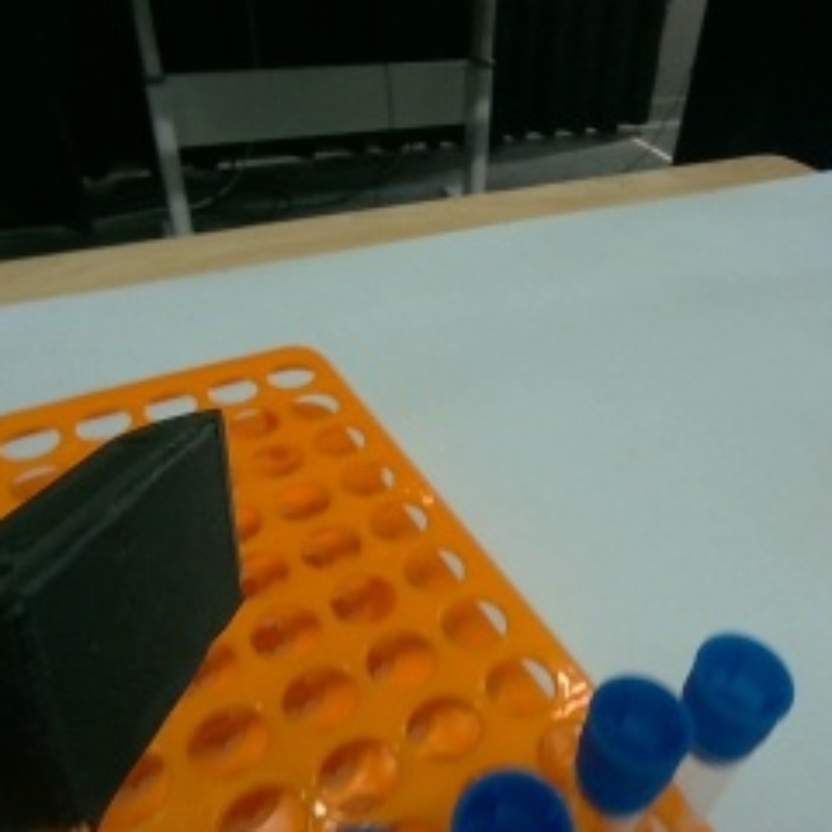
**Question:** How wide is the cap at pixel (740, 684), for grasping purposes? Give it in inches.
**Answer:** 0.7 inches

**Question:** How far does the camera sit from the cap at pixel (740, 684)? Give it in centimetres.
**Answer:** 12.2 centimetres

